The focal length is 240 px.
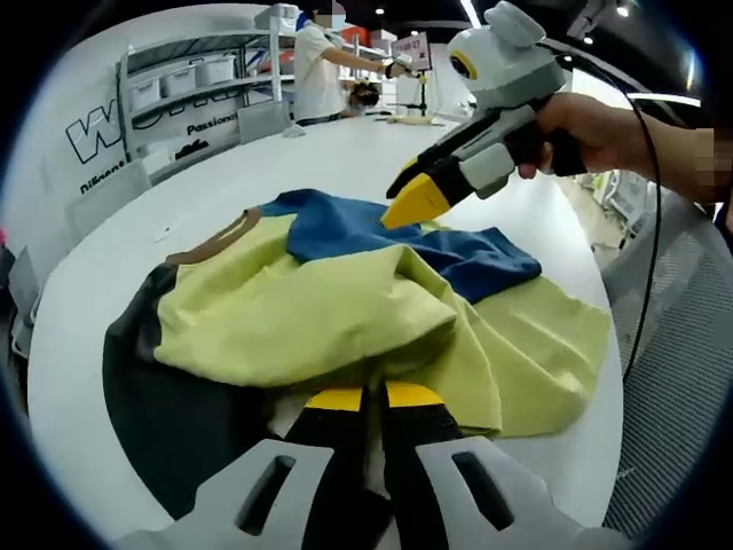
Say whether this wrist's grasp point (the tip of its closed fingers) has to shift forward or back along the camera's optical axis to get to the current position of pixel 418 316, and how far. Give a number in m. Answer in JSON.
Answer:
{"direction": "back", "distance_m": 0.026}

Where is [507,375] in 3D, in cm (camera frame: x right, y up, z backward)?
(8.4, -6.3, -12.5)

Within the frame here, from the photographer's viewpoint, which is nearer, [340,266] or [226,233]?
[340,266]

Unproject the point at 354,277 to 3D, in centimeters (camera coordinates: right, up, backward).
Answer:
(-0.8, -0.1, -10.7)

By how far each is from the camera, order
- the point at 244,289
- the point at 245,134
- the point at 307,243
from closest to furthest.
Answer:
the point at 244,289, the point at 307,243, the point at 245,134

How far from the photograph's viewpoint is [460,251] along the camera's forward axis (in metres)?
0.222

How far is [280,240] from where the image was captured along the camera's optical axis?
216 millimetres

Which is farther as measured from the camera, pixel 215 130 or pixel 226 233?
pixel 215 130

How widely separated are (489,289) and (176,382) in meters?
0.237

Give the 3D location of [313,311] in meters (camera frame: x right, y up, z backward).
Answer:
(-0.026, -0.016, -0.103)

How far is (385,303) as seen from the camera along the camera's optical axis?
9.6 cm

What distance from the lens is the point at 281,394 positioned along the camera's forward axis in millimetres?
118

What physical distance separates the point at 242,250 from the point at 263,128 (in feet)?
7.071

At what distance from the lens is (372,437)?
0.340 feet

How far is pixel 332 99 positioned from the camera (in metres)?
1.205

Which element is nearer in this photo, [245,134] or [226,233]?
[226,233]

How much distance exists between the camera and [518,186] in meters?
0.396

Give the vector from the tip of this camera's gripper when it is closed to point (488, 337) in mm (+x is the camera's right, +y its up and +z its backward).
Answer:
(79, 9, -19)

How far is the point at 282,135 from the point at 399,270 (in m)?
1.086

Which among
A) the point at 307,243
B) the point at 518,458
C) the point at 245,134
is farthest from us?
the point at 245,134

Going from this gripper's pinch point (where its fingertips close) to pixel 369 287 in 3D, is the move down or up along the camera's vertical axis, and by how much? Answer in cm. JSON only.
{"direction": "up", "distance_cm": 4.5}

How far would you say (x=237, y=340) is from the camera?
0.349 feet

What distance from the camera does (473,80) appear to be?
12.4 cm

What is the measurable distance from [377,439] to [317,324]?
68 mm

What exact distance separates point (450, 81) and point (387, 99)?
5.155ft

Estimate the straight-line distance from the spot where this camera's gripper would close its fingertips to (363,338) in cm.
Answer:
4.1

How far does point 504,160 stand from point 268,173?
1.507ft
